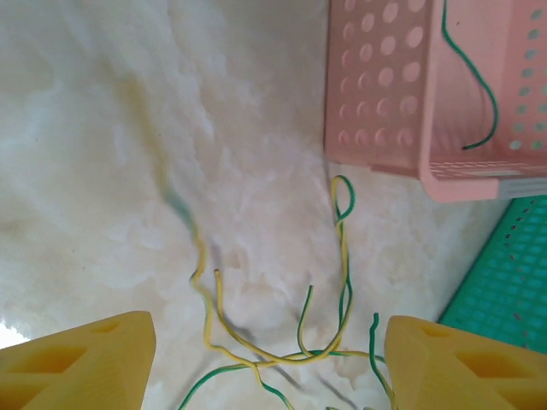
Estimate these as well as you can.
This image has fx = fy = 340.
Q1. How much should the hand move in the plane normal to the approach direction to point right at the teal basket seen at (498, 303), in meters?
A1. right: 0.201 and down: 0.132

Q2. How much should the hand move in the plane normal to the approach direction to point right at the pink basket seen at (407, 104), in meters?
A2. right: 0.062 and up: 0.047

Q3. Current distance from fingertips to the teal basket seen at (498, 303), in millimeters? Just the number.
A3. 288

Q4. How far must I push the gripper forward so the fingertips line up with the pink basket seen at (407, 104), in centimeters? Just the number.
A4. 8.9

